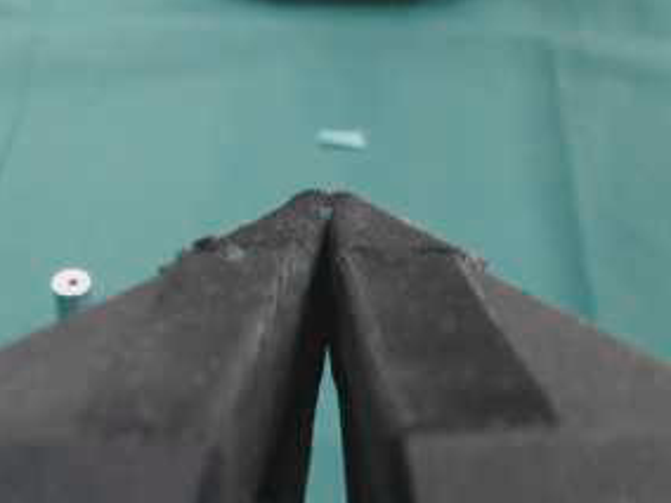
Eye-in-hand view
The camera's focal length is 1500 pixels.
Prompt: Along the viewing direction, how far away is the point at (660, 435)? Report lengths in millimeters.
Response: approx. 63 mm

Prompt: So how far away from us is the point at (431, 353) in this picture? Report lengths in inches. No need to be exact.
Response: approx. 3 in

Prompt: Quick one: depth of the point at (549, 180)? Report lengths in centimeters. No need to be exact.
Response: approx. 62 cm

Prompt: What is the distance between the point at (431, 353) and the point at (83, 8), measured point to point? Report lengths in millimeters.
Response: approx. 660 mm

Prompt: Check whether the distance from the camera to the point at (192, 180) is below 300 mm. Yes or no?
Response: no

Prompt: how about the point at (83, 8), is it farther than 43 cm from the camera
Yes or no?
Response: yes

